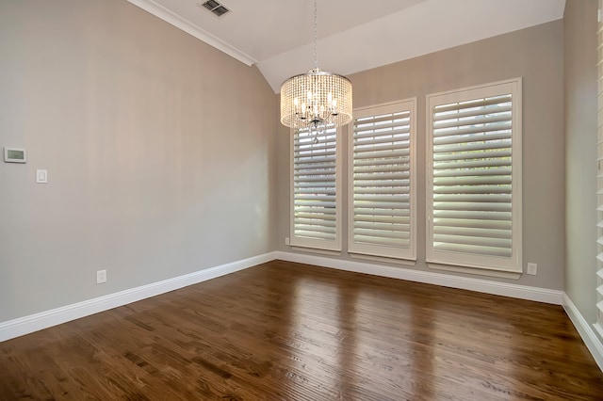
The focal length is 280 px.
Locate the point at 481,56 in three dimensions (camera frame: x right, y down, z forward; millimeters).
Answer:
(2012, -1602, 3121)

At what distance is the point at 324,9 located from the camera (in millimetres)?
3094

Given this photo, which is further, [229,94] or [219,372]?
[229,94]

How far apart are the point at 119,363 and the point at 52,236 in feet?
4.35

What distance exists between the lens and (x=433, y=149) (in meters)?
3.39

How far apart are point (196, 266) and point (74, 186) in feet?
5.25

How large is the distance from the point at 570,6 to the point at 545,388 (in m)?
3.05

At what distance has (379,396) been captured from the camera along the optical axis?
60.6 inches

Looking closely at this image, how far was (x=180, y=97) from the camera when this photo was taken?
3373 mm

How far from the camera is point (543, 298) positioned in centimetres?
285

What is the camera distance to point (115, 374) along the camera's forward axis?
1756 mm

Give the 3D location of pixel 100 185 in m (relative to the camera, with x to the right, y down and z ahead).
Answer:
(-1.93, -0.14, 2.69)

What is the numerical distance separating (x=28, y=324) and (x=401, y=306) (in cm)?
325

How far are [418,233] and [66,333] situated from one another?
3663 millimetres

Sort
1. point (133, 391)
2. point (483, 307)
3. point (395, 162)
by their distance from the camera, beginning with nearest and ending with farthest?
1. point (133, 391)
2. point (483, 307)
3. point (395, 162)

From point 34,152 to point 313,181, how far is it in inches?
125

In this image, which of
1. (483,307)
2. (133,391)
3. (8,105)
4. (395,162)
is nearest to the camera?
(133,391)

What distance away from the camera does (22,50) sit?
224 cm

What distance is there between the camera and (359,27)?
3.43 meters

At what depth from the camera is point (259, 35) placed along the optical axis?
3623 millimetres

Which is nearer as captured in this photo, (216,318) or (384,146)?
(216,318)

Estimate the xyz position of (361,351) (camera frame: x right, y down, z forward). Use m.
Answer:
(0.42, 1.07, 1.99)

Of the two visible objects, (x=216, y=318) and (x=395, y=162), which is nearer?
(x=216, y=318)
